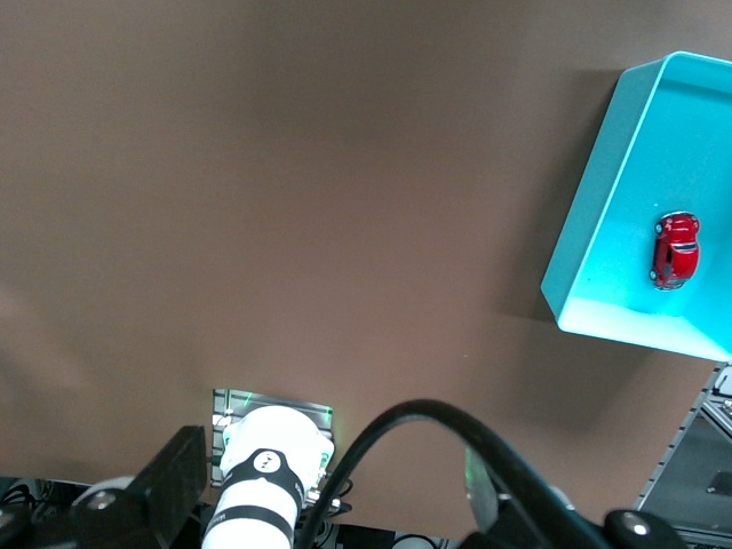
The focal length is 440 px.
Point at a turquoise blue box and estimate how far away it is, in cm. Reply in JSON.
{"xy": [659, 160], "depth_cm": 53.6}
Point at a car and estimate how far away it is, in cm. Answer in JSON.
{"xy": [677, 229], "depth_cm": 54.6}
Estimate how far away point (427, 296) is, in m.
0.601
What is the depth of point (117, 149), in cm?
52.5
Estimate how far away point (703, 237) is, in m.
0.570
